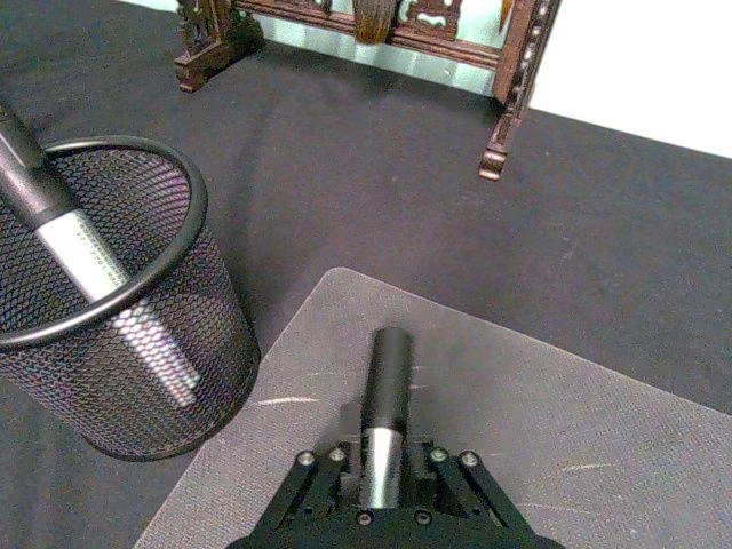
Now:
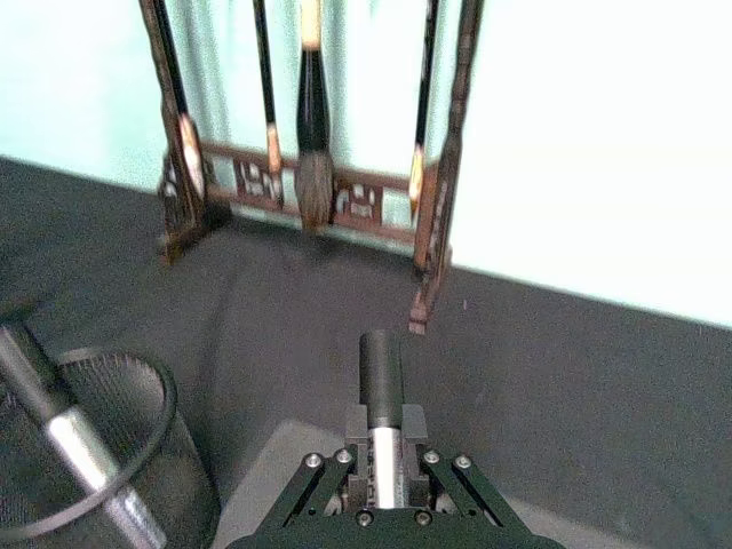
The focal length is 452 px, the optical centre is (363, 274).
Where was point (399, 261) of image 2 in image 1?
[470, 99]
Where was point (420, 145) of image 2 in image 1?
out of view
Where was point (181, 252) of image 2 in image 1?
[203, 77]
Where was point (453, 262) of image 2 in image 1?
[535, 106]
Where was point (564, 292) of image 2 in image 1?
[671, 145]
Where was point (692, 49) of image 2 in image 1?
out of view
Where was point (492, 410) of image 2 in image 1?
[582, 269]
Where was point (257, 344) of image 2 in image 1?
[298, 182]
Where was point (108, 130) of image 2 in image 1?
out of view
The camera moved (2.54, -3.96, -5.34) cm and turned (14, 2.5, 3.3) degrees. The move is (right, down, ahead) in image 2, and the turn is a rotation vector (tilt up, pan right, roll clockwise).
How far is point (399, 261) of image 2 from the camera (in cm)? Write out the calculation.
Match in image 1: (470, 99)
Lens distortion: small
Corrected for the turn = (470, 99) rotated by (-14, -2.5, -3.3) degrees = (437, 213)
Shift in y = 213 - 261 = -48 px
Pixels from centre = 213 - 274 = -61 px
Depth = (focal length * move down - pixels from centre * move ahead) / shift = (452 * (-3.96) - (-61) * (-5.34)) / (-48) = (-1789.92 - 325.74) / (-48) = -2115.66 / (-48) = 44.1 cm
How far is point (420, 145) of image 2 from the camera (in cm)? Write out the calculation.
Match in image 1: out of view, so can't triangulate
Estimated depth ~ 31.7 cm
